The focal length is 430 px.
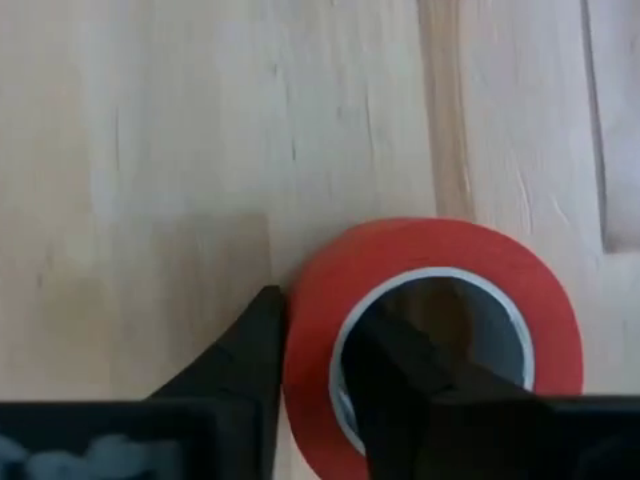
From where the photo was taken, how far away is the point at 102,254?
102 millimetres

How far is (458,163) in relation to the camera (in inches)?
4.49

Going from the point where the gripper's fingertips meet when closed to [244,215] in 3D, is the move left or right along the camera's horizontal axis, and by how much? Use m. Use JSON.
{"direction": "left", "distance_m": 0.019}

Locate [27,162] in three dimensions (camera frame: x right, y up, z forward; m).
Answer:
(-0.072, 0.019, 0.099)

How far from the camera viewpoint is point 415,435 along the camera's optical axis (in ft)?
0.227

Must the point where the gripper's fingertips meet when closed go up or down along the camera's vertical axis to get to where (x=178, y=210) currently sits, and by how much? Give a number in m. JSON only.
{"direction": "up", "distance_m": 0.026}

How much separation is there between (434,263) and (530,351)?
0.090 feet

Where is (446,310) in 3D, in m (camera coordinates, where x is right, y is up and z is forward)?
(0.030, -0.017, 0.109)

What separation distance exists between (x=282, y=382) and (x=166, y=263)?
4.3cm

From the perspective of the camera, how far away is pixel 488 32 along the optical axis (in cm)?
11.5

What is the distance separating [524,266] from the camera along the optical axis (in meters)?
0.092

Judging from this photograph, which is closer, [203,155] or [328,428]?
[328,428]

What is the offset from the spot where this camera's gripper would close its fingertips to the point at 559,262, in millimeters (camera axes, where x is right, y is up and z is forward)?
(62, 13, 8)

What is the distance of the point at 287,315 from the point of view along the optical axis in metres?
0.094

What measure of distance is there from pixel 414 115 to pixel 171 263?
71 millimetres

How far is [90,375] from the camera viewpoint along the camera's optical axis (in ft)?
0.336

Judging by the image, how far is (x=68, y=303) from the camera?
10.1cm

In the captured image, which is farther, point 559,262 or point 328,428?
point 559,262

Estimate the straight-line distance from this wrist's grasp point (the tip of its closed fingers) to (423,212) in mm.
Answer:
36

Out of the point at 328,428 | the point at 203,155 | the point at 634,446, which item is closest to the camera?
the point at 634,446

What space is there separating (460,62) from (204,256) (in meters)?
0.081

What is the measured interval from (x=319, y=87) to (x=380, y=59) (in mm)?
17

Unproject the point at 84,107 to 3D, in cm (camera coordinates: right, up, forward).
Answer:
(-5.8, 3.3, 10.1)

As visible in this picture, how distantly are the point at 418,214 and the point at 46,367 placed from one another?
100 millimetres

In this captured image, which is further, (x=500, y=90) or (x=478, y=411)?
(x=500, y=90)

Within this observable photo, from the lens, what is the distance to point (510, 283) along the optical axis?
3.59 inches

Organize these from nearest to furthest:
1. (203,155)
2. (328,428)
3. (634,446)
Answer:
(634,446), (328,428), (203,155)
